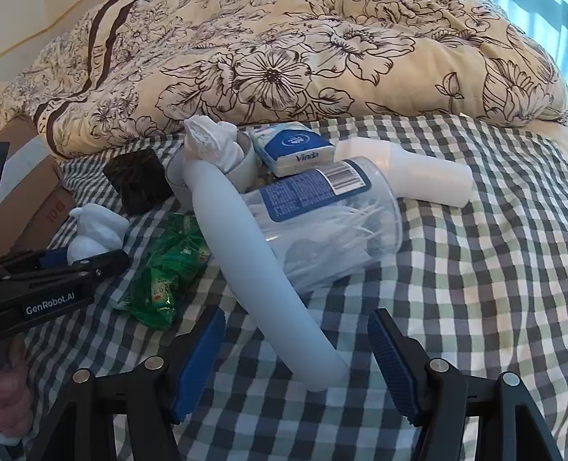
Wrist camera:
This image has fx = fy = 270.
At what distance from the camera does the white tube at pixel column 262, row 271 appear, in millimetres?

99

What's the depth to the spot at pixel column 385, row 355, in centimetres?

8.6

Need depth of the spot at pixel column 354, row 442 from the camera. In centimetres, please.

8.9

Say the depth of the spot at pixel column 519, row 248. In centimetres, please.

12.7

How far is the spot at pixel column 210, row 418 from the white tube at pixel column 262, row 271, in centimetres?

8.1

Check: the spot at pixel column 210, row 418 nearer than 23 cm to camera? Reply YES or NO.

YES

